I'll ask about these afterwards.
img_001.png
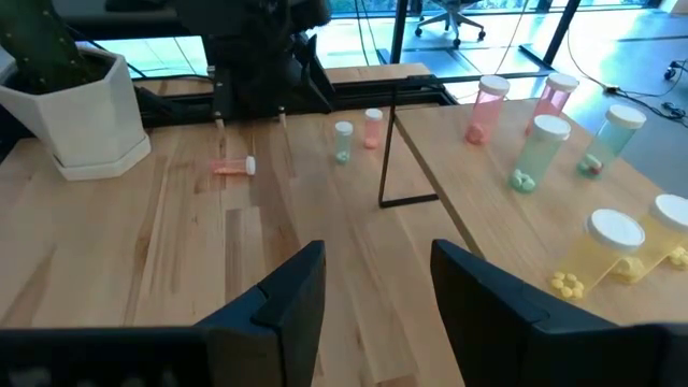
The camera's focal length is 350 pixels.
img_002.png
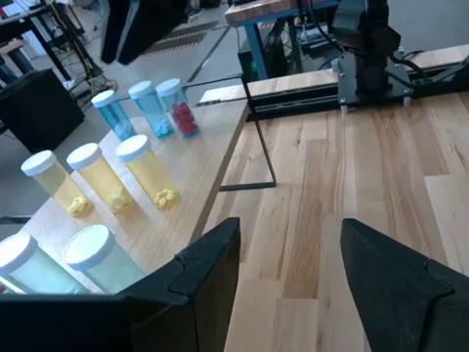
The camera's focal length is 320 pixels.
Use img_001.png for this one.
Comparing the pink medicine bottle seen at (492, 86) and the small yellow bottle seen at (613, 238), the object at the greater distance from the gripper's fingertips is the pink medicine bottle.
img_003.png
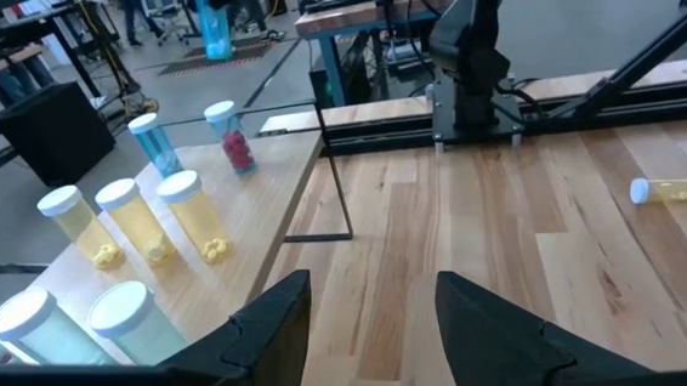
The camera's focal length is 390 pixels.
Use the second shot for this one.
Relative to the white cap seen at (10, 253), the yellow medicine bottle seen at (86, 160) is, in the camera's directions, 0.004 m right, 0.057 m up and 0.070 m forward.
